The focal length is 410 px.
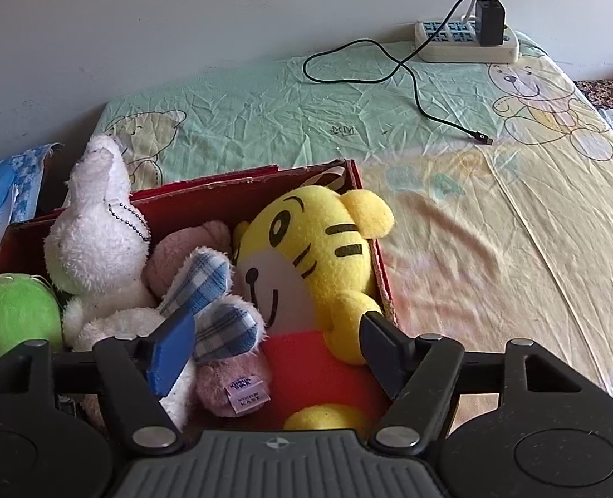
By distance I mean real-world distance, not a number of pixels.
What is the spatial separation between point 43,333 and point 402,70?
1.848 ft

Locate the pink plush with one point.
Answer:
[186, 247]

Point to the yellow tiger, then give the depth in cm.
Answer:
[312, 255], 22.0 cm

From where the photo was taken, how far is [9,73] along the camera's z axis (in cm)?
55.7

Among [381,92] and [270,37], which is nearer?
[381,92]

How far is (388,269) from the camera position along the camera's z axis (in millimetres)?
377

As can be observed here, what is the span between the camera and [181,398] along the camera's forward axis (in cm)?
20.6

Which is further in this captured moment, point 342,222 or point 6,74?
point 6,74

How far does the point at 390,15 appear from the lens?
590 millimetres

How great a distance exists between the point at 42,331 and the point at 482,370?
0.250 metres

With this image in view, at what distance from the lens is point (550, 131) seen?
17.97 inches

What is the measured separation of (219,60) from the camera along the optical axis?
24.62 inches

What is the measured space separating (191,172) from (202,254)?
0.956 ft

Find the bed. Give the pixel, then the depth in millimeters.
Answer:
(529,210), 393 millimeters

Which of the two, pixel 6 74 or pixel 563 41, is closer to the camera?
pixel 6 74

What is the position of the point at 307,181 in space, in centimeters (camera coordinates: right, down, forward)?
(0.1, -4.7, 28.8)

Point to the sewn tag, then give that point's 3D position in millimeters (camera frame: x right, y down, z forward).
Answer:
[246, 397], at (-30, 78, 206)

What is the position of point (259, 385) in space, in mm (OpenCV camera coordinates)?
(-24, 73, 212)

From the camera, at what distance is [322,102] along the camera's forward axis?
1.787 feet

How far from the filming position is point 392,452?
0.057 meters

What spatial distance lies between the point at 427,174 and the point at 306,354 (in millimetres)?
285
